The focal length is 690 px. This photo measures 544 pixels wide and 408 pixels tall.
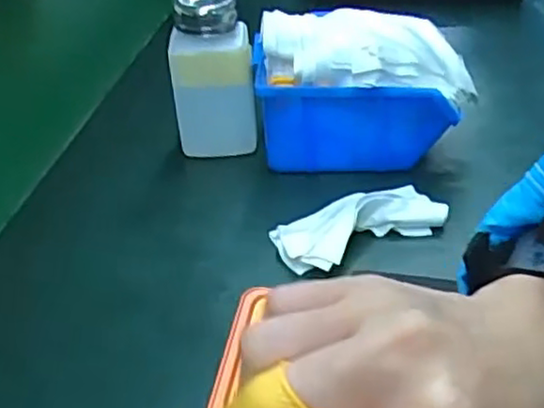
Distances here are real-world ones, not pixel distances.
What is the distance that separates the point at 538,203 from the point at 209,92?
0.240m

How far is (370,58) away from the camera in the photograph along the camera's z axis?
420mm

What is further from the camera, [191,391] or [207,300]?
[207,300]

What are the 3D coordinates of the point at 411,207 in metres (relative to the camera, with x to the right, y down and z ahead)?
(0.085, 0.002, 0.411)

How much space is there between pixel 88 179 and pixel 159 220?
2.69 inches

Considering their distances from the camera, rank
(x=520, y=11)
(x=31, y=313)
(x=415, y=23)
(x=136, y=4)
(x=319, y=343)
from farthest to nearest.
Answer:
1. (x=136, y=4)
2. (x=520, y=11)
3. (x=415, y=23)
4. (x=31, y=313)
5. (x=319, y=343)

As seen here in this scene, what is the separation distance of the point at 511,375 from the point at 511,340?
0.70 inches

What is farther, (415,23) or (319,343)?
(415,23)

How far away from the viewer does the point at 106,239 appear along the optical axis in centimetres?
42.2

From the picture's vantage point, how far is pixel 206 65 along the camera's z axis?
1.457 feet

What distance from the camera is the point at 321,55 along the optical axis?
1.390 feet

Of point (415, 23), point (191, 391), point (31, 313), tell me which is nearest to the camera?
point (191, 391)

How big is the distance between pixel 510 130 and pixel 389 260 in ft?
0.628

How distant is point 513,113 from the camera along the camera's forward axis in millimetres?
544

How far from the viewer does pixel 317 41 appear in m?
0.424

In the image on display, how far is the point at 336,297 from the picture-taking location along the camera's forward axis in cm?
22.2

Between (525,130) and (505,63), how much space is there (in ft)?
0.382

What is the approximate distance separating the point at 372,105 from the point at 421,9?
335 millimetres

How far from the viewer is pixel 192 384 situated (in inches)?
13.16

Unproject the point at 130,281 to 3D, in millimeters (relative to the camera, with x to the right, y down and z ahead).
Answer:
(-78, 43, 394)

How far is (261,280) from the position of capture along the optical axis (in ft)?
1.285

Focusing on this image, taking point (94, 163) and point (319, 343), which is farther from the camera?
point (94, 163)

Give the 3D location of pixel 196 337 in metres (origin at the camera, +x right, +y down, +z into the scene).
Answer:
(-0.038, 0.068, 0.360)
